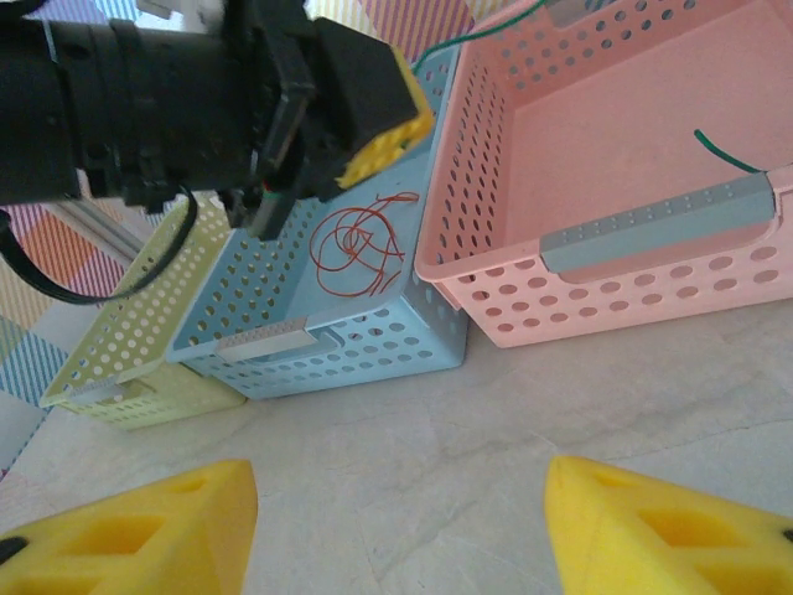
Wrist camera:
### Which is nearer the gripper, the blue basket at x=263, y=331 or the pink basket at x=568, y=143?
the blue basket

### How far past the fingertips, in the pointing direction, is the pale yellow basket at x=117, y=378? No need to be exact.
approximately 24 cm

### Left or right: where is the pale yellow basket at x=117, y=378 relative to the jaws?
left

